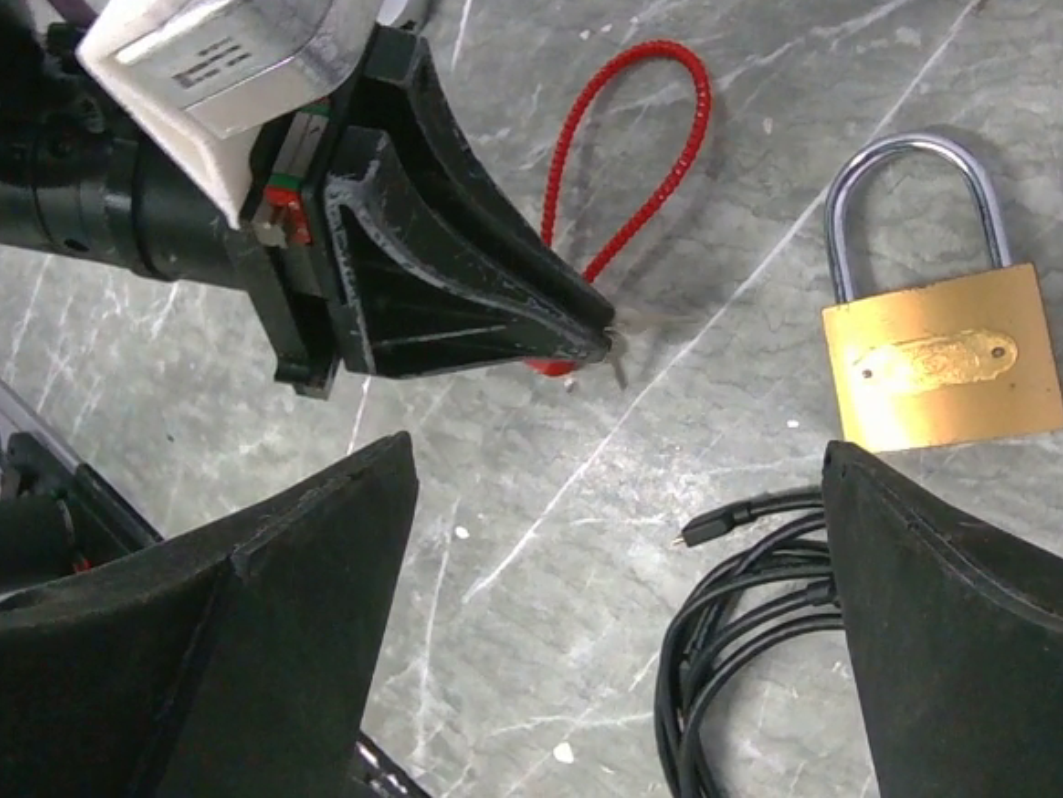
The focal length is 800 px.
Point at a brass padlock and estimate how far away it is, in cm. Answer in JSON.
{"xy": [941, 346], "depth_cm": 24.2}
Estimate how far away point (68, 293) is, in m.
0.561
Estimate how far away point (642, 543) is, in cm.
32.0
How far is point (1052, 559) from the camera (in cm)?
8.9
